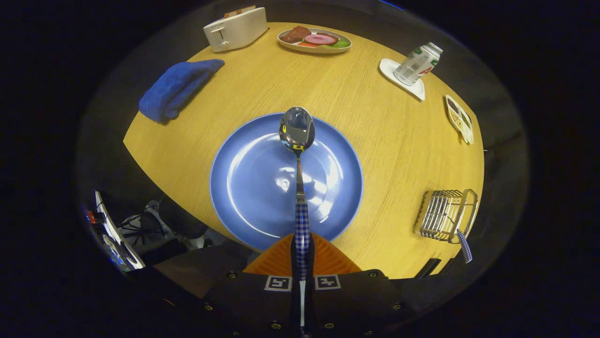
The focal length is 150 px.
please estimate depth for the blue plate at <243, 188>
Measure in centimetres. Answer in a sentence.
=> Measured from the camera, the blue plate at <243, 188> is 20.6 cm away.
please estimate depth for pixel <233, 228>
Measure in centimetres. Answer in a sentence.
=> Measured from the camera, pixel <233, 228> is 17.7 cm away.
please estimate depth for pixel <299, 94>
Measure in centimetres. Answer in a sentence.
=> Measured from the camera, pixel <299, 94> is 23.9 cm away.
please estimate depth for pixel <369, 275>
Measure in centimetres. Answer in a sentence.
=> Measured from the camera, pixel <369, 275> is 6.1 cm away.
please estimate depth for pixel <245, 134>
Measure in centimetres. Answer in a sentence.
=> Measured from the camera, pixel <245, 134> is 20.4 cm away.
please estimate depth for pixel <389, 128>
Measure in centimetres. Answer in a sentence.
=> Measured from the camera, pixel <389, 128> is 23.9 cm away.
